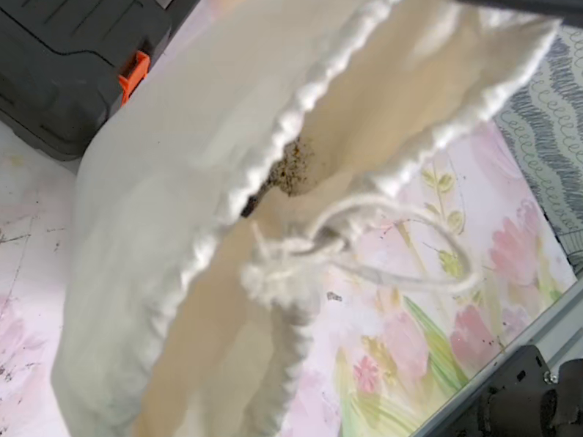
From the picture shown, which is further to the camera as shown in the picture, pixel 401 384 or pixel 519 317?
pixel 519 317

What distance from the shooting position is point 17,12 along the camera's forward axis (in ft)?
0.974

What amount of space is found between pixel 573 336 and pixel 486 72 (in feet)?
2.050

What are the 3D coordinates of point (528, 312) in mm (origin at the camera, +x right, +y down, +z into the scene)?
(262, 100, 628)

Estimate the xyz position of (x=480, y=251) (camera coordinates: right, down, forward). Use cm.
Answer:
(20.8, 3.5, 61.3)

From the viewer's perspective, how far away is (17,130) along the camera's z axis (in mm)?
328

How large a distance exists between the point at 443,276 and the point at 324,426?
21.4 centimetres

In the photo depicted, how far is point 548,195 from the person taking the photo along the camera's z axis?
0.771m

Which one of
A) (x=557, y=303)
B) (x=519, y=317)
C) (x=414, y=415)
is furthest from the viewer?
(x=557, y=303)

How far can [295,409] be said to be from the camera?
0.425 metres

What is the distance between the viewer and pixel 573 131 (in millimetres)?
718

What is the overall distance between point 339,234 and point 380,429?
401 millimetres

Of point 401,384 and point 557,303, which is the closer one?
point 401,384

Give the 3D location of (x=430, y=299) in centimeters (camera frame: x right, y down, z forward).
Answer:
(13.8, 7.8, 54.8)

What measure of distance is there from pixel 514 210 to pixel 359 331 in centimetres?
29.8

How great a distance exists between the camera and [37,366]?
1.048 feet

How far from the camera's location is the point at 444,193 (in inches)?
23.94

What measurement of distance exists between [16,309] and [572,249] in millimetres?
731

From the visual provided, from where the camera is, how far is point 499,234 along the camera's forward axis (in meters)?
0.641

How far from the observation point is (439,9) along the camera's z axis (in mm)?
126

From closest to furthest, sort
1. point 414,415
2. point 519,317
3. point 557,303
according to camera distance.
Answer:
point 414,415 < point 519,317 < point 557,303

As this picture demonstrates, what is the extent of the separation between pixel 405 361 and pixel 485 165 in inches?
11.00
